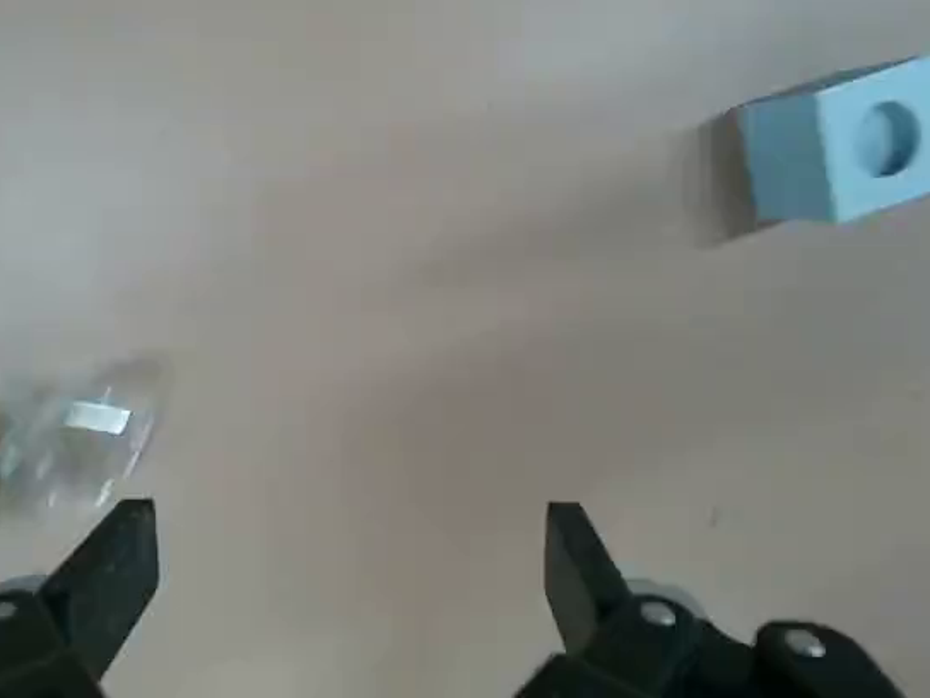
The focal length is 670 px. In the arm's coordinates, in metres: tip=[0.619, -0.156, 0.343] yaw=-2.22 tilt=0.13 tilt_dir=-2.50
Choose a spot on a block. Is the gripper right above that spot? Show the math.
Block: at (838, 146)
Spot straight below the gripper: (330, 291)
Error right in the image: about 0.335 m
Error up in the image: about 0.101 m
Image right, in the arm's axes = (cos(yaw), sin(yaw)) = (cos(-2.22), sin(-2.22)) = (-0.605, -0.797)
Image up, in the arm's axes = (-sin(yaw), cos(yaw)) = (0.797, -0.605)
Move = error right * image right + error up * image up = 0.335 * (-0.605, -0.797) + 0.101 * (0.797, -0.605) = (-0.122, -0.328) m
Goal = tip + move = (0.619, -0.156) + (-0.122, -0.328) = (0.497, -0.484) m
Length of the move = sqrt((-0.122)^2 + (-0.328)^2) = 0.350 m
Lined up (within 0.02 m)? 0.350 >= 0.02, so no
